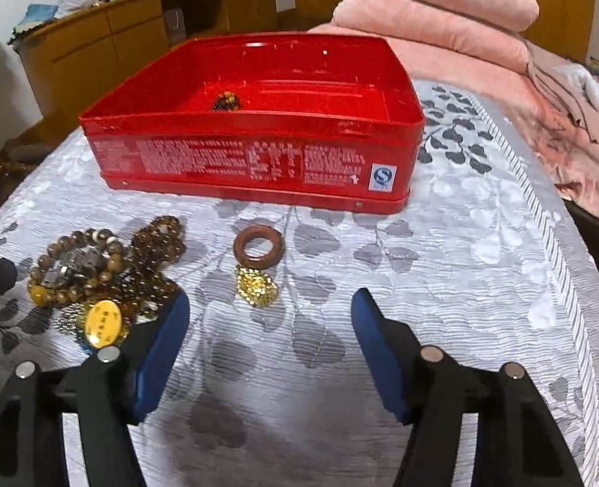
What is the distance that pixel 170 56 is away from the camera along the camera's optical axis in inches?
10.89

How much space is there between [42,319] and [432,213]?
271 millimetres

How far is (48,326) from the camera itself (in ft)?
0.451

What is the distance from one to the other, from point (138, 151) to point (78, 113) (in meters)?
1.499

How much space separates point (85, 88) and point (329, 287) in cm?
163.1

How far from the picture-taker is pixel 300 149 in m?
0.170

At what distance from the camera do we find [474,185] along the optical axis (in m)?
0.217

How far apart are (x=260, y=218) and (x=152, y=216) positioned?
7.9cm

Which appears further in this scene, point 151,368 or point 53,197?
point 53,197

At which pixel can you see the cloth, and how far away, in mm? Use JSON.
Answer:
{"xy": [469, 241], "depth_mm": 182}

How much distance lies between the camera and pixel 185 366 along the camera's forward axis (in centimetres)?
13.4

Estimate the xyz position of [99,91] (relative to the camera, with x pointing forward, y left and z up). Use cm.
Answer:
(118.8, 102.4, 77.5)

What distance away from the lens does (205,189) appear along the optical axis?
0.206 m

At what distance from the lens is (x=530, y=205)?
0.203 m

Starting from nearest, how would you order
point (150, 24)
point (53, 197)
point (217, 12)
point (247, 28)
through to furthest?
point (53, 197), point (150, 24), point (217, 12), point (247, 28)

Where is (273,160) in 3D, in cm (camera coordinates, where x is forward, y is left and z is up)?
(17.9, 1.5, 5.0)

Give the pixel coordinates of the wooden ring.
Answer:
(258,244)

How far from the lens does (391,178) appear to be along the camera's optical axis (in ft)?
0.580

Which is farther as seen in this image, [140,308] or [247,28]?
[247,28]
